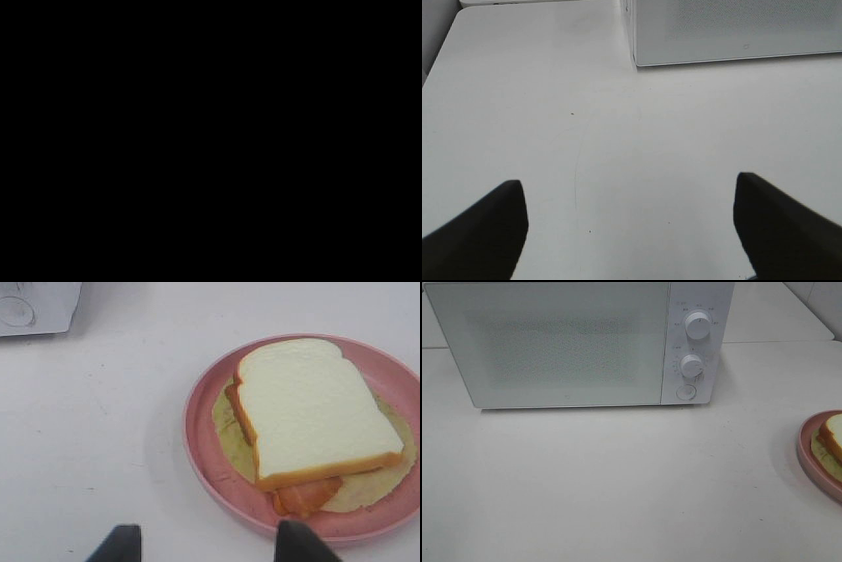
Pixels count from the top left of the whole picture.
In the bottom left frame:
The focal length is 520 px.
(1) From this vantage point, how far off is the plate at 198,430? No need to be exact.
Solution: Approx. 44cm.
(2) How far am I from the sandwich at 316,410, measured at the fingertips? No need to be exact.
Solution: Approx. 29cm.
